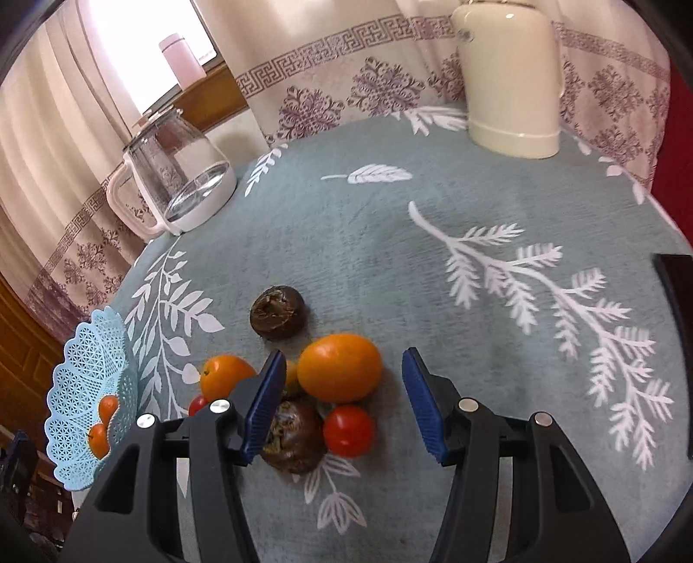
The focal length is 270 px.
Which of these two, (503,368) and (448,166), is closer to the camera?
(503,368)

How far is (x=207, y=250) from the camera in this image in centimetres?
29.2

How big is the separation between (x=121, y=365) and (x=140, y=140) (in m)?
0.311

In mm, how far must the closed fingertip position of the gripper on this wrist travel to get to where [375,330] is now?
38

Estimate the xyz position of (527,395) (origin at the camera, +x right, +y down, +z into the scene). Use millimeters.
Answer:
(94, 56, 105)

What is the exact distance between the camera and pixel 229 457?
2.32 inches

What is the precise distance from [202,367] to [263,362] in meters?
0.062

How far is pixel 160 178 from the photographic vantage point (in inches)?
12.32

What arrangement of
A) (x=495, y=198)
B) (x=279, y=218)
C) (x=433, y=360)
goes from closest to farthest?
1. (x=433, y=360)
2. (x=495, y=198)
3. (x=279, y=218)

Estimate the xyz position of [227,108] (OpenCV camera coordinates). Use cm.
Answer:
(-24.8, -37.5, 43.4)

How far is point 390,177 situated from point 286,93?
0.315 metres

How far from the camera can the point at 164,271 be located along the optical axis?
1.012 ft

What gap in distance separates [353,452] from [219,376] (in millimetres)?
84

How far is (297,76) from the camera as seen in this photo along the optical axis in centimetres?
37.3

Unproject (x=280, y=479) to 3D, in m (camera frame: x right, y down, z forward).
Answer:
(-0.036, 0.111, 0.120)

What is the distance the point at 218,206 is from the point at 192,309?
204 mm

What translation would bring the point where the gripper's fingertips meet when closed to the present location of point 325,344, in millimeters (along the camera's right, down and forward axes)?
(-11, -7, 2)

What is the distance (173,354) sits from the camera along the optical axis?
8.27 inches

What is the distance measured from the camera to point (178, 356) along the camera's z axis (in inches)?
8.10

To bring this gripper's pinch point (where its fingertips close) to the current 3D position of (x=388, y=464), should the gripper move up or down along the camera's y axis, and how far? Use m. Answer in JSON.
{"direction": "down", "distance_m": 0.053}

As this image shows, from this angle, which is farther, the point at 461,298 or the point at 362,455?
the point at 461,298

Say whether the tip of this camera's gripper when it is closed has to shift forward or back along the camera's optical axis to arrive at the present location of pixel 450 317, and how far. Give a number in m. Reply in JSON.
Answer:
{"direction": "forward", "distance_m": 0.019}

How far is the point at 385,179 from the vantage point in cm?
25.3

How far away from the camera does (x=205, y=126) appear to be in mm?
458

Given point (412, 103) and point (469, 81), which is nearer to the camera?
point (469, 81)

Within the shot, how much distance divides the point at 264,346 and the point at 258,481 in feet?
0.313

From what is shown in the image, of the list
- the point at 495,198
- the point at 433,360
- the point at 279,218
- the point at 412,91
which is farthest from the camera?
the point at 412,91
